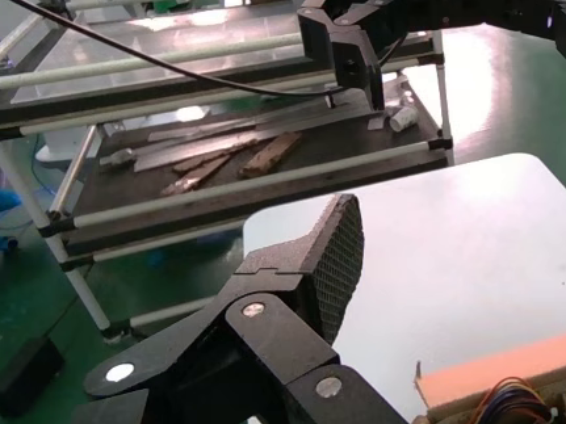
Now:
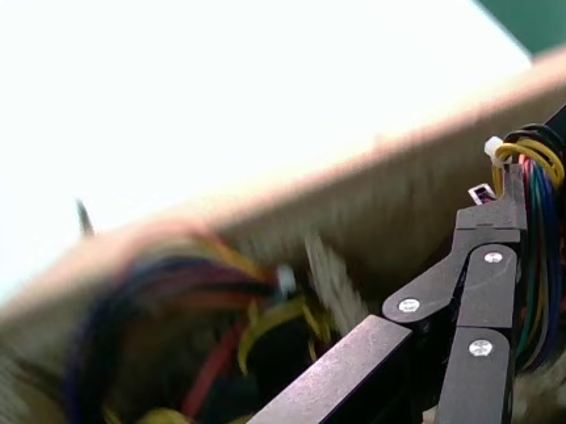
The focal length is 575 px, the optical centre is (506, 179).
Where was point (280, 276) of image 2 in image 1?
[552, 409]
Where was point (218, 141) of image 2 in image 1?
[435, 327]
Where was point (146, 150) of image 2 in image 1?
[388, 327]
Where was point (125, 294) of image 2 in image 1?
[503, 403]
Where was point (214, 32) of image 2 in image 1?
[434, 248]
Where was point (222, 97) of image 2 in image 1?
[438, 296]
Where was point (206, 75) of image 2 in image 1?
[428, 279]
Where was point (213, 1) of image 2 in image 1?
[433, 226]
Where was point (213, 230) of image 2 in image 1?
[527, 381]
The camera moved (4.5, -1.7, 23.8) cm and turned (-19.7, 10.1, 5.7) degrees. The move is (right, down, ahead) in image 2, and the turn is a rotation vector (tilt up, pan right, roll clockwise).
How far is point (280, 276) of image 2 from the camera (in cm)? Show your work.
In image 1: (552, 409)
Lens distortion: small
With the camera's turn undone = (552, 409) rotated by (19.7, -10.1, -5.7) degrees = (461, 200)
Disparity in x = 461 − 280 = 181 px
Pixels from centre = 461 − 506 = -45 px
Depth = (focal length × move right − pixels from centre × move ahead) / disparity = (575 × 4.5 − (-45) × 23.8) / 181 = (2587.5 − (-1071)) / 181 = 3658.5 / 181 = 20.2 cm
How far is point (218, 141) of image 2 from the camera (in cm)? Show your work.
In image 1: (435, 327)
Lens distortion: small
With the camera's turn undone = (435, 327) rotated by (19.7, -10.1, -5.7) degrees = (337, 139)
Disparity in x = 337 − 218 = 119 px
Pixels from centre = 337 − 506 = -169 px
Depth = (focal length × move right − pixels from centre × move ahead) / disparity = (575 × 4.5 − (-169) × 23.8) / 119 = (2587.5 − (-4022.2)) / 119 = 6609.7 / 119 = 55.5 cm
